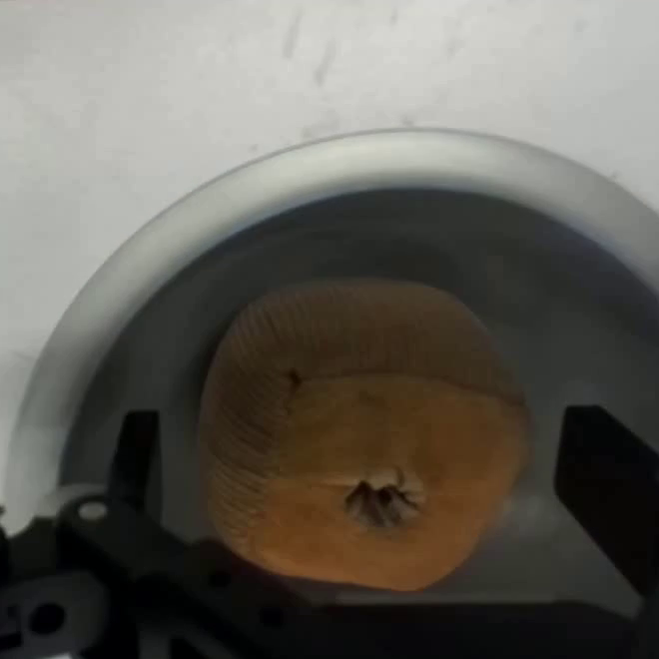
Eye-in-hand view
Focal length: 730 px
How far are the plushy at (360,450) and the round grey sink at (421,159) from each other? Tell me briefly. Somewhere around 0.056 m.
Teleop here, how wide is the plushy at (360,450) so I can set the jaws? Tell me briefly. Looks like 0.064 m.
